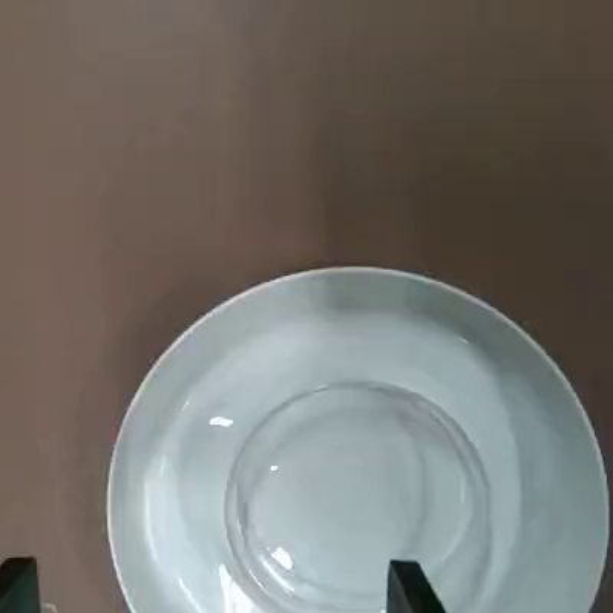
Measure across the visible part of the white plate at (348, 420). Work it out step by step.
Actual size ≈ 18.5 cm
Edge pixels: (117, 569), (587, 420)
Size in pixels = √((587 - 117)² + (569 - 420)²) = 493 px
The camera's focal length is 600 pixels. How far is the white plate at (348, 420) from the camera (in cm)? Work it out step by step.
Depth = focal length · actual size / size in pixels = 600 · 18.5 / 493 = 22.5 cm
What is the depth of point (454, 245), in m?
0.233
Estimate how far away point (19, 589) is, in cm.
12.9
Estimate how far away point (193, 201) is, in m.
0.242
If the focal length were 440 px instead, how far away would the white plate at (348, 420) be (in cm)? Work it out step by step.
Depth = focal length · actual size / size in pixels = 440 · 18.5 / 493 = 16.5 cm
